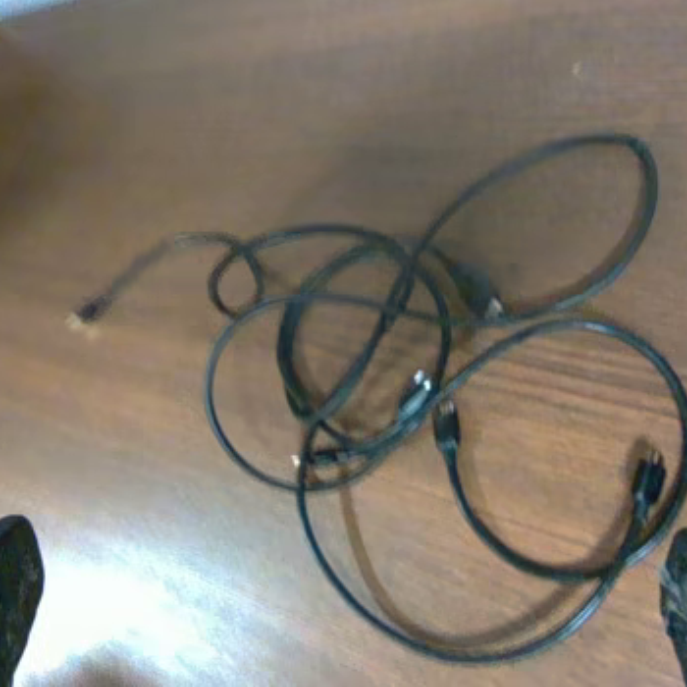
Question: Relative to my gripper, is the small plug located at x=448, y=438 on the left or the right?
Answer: Right.

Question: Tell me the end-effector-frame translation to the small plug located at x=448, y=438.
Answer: Right: 51 millimeters; down: 142 millimeters; forward: 243 millimeters.

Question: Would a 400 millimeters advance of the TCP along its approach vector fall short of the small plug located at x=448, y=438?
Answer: No.

